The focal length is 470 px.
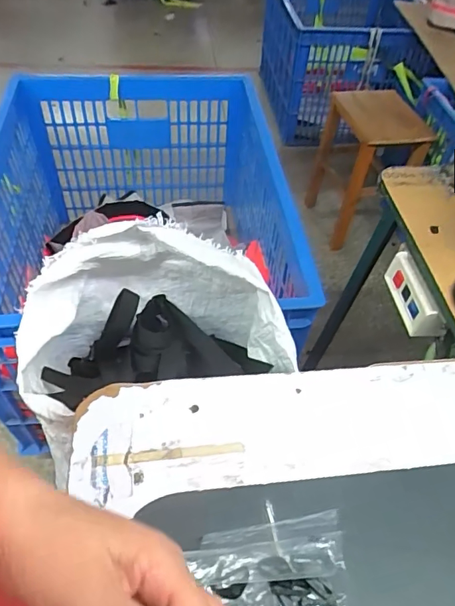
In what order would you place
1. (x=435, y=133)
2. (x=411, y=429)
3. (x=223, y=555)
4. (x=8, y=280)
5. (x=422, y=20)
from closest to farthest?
1. (x=223, y=555)
2. (x=411, y=429)
3. (x=8, y=280)
4. (x=435, y=133)
5. (x=422, y=20)

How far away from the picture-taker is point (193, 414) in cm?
44.1

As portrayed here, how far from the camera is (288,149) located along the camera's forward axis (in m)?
2.005

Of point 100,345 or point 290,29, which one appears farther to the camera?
point 290,29

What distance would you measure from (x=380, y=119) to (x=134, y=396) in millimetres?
1362

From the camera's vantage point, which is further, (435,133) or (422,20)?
(422,20)

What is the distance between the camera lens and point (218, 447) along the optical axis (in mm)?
422

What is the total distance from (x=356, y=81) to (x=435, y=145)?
669 millimetres

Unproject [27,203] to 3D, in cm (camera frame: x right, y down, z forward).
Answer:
(-48.4, -24.0, 112.7)

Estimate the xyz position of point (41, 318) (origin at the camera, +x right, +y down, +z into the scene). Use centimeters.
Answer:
(-23.0, 1.9, 57.7)

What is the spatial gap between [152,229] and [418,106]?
4.262ft

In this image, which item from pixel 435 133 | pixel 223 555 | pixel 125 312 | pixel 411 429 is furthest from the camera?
pixel 435 133

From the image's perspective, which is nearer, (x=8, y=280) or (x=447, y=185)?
(x=447, y=185)

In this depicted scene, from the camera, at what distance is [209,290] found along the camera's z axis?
679mm

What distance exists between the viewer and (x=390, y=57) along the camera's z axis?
1.884 meters

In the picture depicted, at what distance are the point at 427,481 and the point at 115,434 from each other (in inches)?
11.14

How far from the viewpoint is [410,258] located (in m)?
0.612

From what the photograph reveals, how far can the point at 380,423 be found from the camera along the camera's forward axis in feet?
1.470

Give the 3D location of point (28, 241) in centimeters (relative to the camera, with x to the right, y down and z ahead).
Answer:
(-48.2, -14.9, 113.1)

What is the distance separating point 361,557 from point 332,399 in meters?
0.139

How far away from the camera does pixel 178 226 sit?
0.604 metres

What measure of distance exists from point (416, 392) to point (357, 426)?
3.12 inches

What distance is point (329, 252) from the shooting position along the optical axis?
1609 mm
